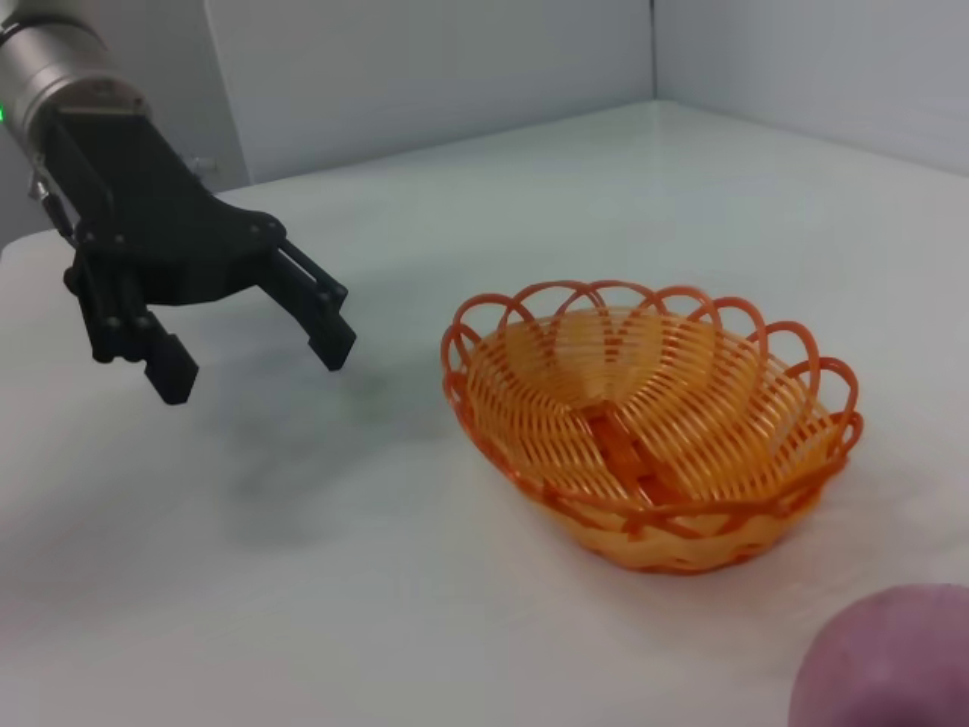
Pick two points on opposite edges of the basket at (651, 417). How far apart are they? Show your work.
Actual size ≈ 12.3 cm
Edge pixels: (455, 411), (855, 445)
Size in pixels = √((855 − 455)² + (445 − 411)²) = 401 px
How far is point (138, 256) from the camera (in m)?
0.330
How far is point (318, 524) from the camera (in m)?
0.329
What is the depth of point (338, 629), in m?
0.279
